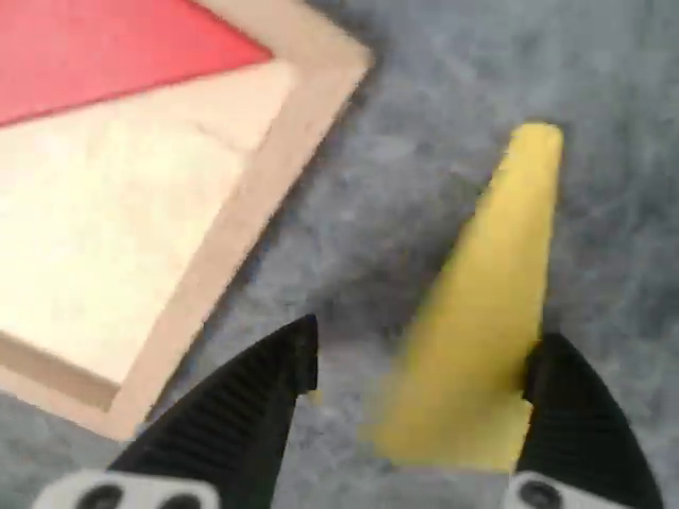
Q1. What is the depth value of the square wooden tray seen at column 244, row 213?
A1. That's 4.1 inches.

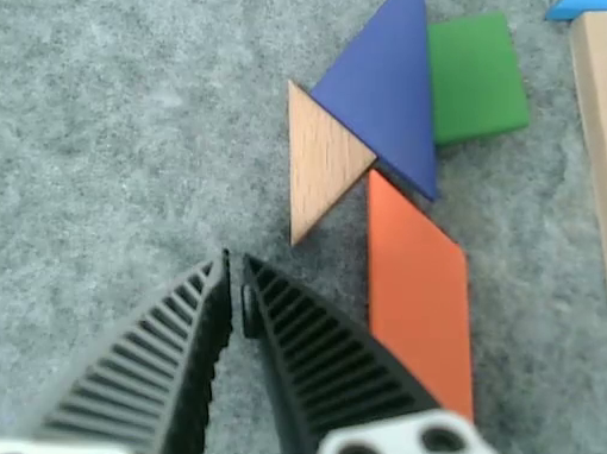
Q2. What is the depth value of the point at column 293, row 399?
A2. That's 3.4 inches.

